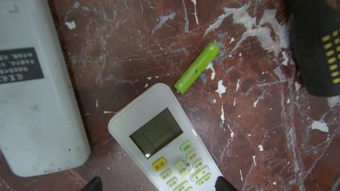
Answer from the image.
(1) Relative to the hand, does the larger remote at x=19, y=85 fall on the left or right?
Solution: Confirmed: left.
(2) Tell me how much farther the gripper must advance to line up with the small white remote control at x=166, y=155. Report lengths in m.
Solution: 0.020 m.
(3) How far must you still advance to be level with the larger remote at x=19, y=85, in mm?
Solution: About 18 mm along the axis.
